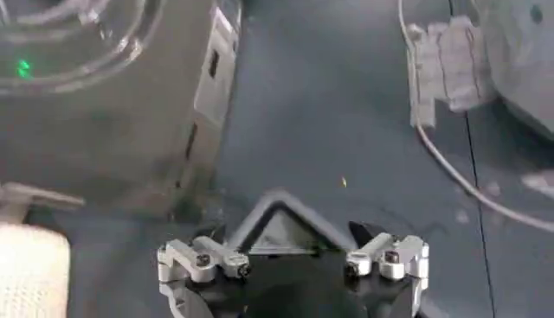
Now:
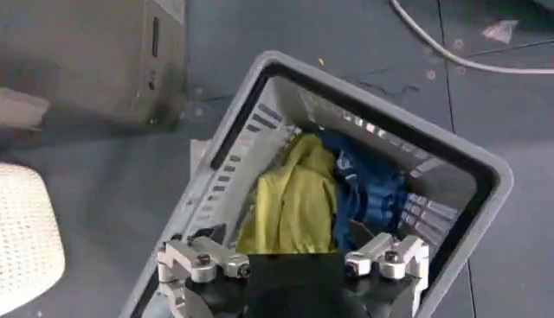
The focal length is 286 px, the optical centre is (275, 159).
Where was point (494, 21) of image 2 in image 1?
[535, 170]
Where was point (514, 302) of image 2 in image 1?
out of view
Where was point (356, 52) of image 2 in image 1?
[380, 178]
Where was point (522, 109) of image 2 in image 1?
out of view
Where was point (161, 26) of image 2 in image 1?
[198, 131]
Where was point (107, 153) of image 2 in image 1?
[130, 233]
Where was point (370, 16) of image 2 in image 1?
[398, 146]
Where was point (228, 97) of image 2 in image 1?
[249, 201]
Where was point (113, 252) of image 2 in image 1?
out of view
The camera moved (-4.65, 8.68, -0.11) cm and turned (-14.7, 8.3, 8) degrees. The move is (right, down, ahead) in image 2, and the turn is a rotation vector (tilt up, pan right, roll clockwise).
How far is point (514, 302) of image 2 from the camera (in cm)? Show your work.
Match in image 1: out of view, so can't triangulate
Depth ≈ 50.2 cm
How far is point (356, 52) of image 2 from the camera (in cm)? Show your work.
Match in image 1: (380, 178)
Lens distortion: small
With the camera's turn undone = (380, 178) rotated by (14.7, -8.3, -8) degrees = (333, 93)
Disparity in y = 93 - 52 = 41 px
Pixels from centre = 93 - 159 = -66 px
Depth = (focal length * move down - pixels from centre * move ahead) / disparity = (286 * 8.68 - (-66) * (-0.11)) / 41 = (2482.48 - 7.26) / 41 = 2475.22 / 41 = 60.4 cm
